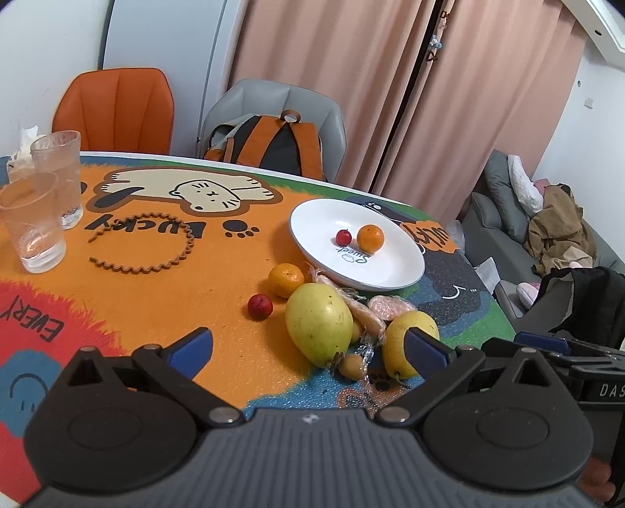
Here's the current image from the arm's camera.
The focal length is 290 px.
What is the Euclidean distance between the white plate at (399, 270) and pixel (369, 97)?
about 1428 mm
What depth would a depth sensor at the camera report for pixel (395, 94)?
about 1424 mm
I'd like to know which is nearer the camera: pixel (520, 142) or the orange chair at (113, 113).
the orange chair at (113, 113)
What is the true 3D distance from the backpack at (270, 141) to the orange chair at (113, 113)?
about 636 mm
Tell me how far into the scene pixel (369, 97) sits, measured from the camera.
about 1461 mm
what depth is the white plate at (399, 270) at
about 419 mm
